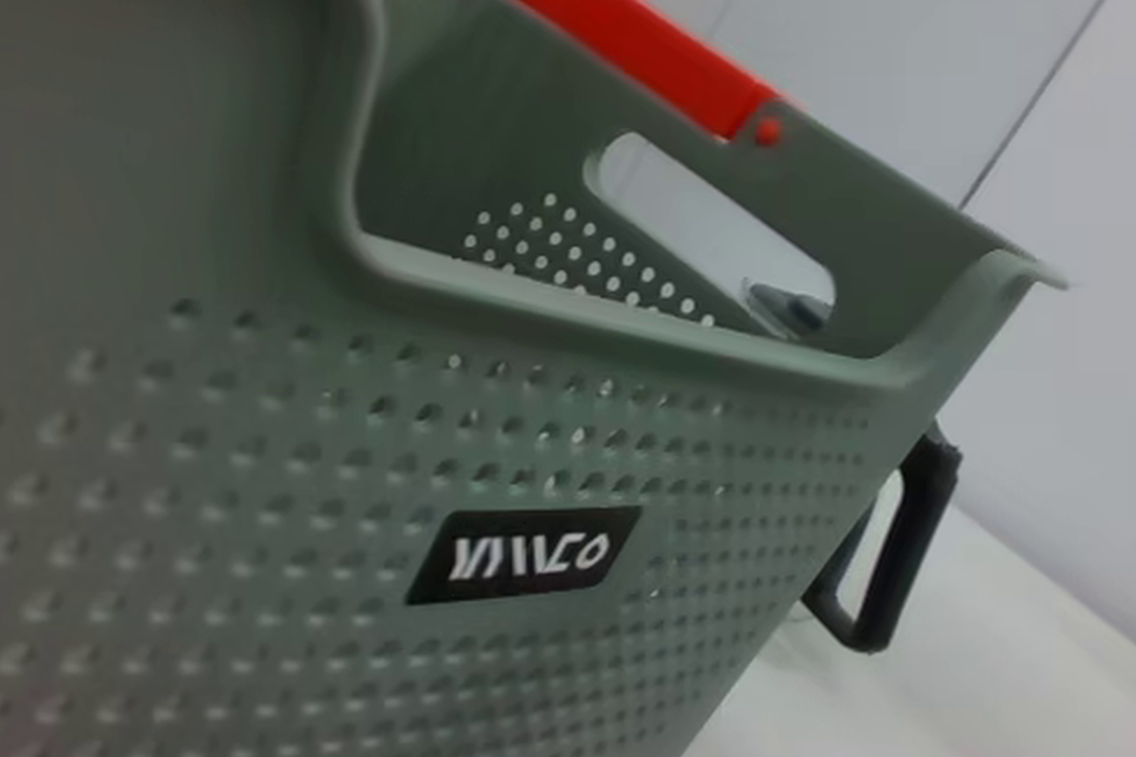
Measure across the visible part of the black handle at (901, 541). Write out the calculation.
Actual size ~ 8.6 cm
Edges: (834, 636), (960, 459)
Size in pixels = sqrt((960 - 834)**2 + (636 - 459)**2) = 217 px
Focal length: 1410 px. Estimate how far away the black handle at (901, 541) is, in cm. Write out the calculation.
Distance from the camera = focal length * actual size / size in pixels = 1410 * 8.6 / 217 = 55.9 cm
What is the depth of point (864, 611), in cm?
55.6
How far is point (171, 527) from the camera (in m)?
0.207
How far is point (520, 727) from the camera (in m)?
0.314
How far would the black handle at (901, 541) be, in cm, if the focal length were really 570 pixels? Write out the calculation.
Distance from the camera = focal length * actual size / size in pixels = 570 * 8.6 / 217 = 22.6 cm
